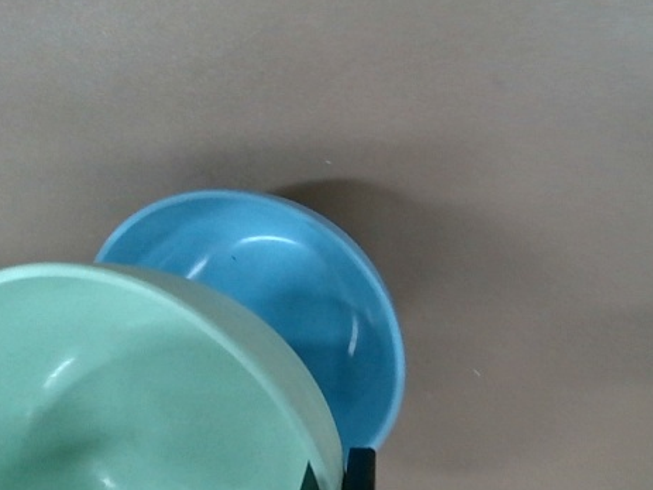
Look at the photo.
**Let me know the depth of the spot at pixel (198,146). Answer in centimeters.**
26.0 centimeters

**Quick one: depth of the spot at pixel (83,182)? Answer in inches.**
11.1 inches

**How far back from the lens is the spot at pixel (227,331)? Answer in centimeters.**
13.1 centimeters

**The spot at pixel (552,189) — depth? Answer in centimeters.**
22.4 centimeters

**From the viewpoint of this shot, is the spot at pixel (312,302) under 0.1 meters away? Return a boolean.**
false

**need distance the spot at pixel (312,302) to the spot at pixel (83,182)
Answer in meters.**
0.132 meters

